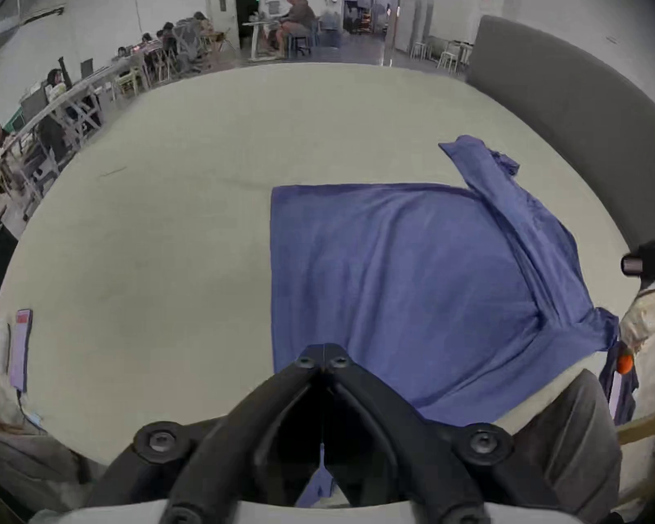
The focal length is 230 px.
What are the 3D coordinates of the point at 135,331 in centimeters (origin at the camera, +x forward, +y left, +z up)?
(21.5, 23.3, -9.1)

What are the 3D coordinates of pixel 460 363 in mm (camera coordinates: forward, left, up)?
(216, -146, -114)

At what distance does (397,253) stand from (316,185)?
16.7 centimetres

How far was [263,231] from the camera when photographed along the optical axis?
0.985 ft

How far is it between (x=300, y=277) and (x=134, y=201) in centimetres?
35.7

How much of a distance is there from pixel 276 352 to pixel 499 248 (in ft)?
1.138

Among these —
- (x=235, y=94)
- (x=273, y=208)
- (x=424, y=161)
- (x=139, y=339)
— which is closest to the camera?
(x=139, y=339)

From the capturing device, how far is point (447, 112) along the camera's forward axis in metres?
0.596

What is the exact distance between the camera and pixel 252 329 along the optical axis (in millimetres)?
234

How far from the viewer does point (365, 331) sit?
0.779ft

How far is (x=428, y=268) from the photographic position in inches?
11.01

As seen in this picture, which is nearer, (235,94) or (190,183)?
(190,183)

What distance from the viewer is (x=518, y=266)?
0.284 metres

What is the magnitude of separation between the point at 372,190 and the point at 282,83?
664mm

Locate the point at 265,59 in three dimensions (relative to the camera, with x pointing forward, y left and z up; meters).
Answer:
(2.831, 1.040, 3.416)

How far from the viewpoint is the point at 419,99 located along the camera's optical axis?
2.083 ft

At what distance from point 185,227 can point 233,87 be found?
726 mm

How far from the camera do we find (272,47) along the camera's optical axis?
302.0cm

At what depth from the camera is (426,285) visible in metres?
0.267

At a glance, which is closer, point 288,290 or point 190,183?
point 288,290

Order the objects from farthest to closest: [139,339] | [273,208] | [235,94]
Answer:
[235,94] > [273,208] > [139,339]

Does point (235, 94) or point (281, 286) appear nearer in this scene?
point (281, 286)

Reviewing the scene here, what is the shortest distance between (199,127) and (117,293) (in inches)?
18.16
